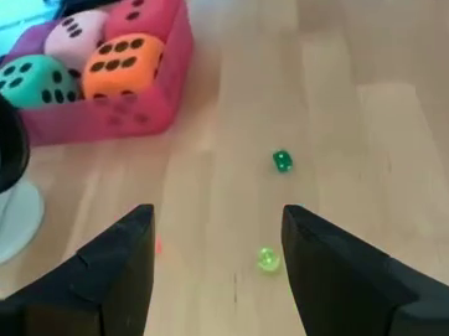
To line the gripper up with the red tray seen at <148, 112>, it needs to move 0.043 meters to the left.
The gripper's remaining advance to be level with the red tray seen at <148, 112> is 0.322 meters.
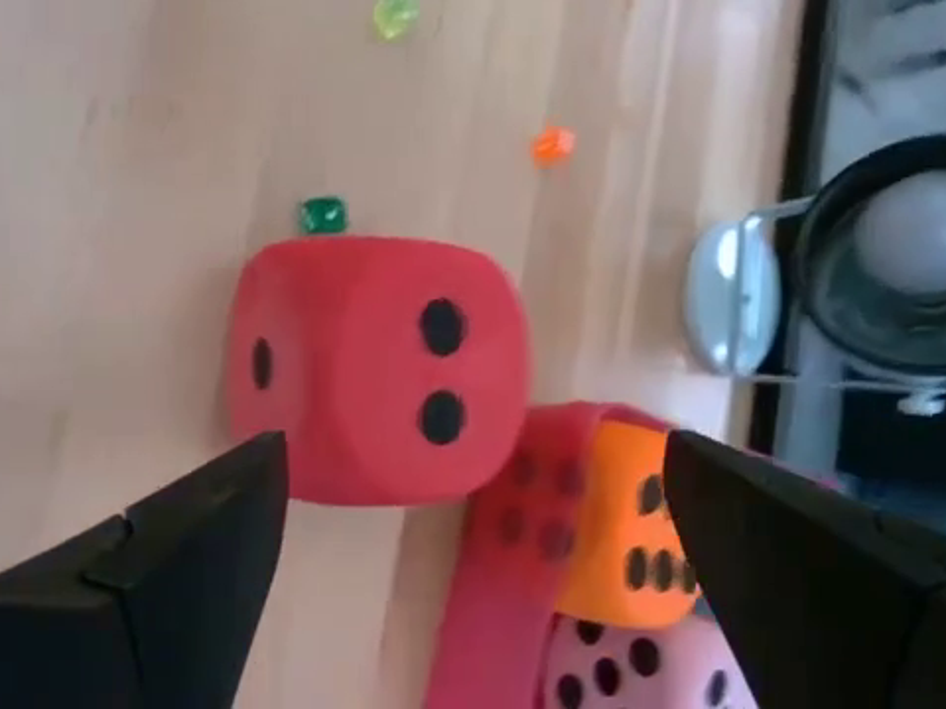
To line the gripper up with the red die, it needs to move 0.025 meters to the left.
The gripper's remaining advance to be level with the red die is 0.069 meters.
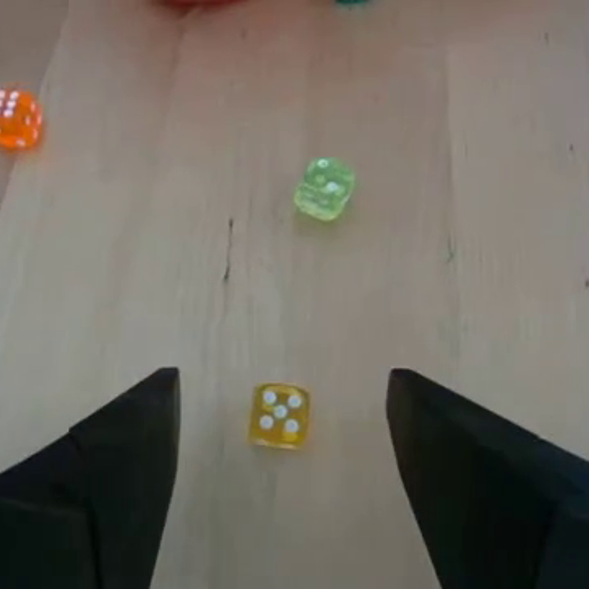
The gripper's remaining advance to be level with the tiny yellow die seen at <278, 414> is 0.028 meters.
